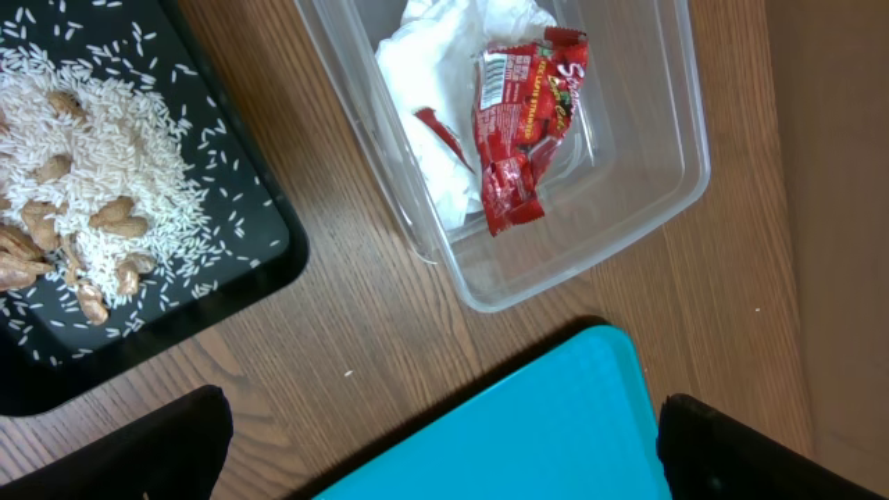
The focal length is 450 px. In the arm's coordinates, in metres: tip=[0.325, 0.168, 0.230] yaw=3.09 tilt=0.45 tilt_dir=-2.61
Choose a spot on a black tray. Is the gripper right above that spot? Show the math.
Black tray: at (90, 356)
Spot straight below the gripper: (317, 231)
Offset right in the image: about -0.140 m
Offset up in the image: about -0.070 m
Image right, in the arm's axes = (cos(yaw), sin(yaw)) = (cos(3.09), sin(3.09)) = (-0.999, 0.052)
Image up, in the arm's axes = (-sin(yaw), cos(yaw)) = (-0.052, -0.999)
Move = offset right * image right + offset up * image up = -0.140 * (-0.999, 0.052) + (-0.070) * (-0.052, -0.999) = (0.144, 0.063) m
Goal = tip + move = (0.325, 0.168) + (0.144, 0.063) = (0.469, 0.231) m
Distance to move = sqrt(0.144^2 + 0.063^2) = 0.157 m
Lined up (within 0.02 m)? 0.157 >= 0.02, so no
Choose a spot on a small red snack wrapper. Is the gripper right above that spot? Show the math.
Small red snack wrapper: at (532, 74)
Spot straight below the gripper: (317, 231)
Offset right in the image: about 0.121 m
Offset up in the image: about 0.099 m
Image right, in the arm's axes = (cos(yaw), sin(yaw)) = (cos(3.09), sin(3.09)) = (-0.999, 0.052)
Image up, in the arm's axes = (-sin(yaw), cos(yaw)) = (-0.052, -0.999)
Move = offset right * image right + offset up * image up = 0.121 * (-0.999, 0.052) + 0.099 * (-0.052, -0.999) = (-0.126, -0.093) m
Goal = tip + move = (0.325, 0.168) + (-0.126, -0.093) = (0.199, 0.075) m
Distance to move = sqrt((-0.126)^2 + (-0.093)^2) = 0.157 m
Lined up (within 0.02 m)? 0.157 >= 0.02, so no
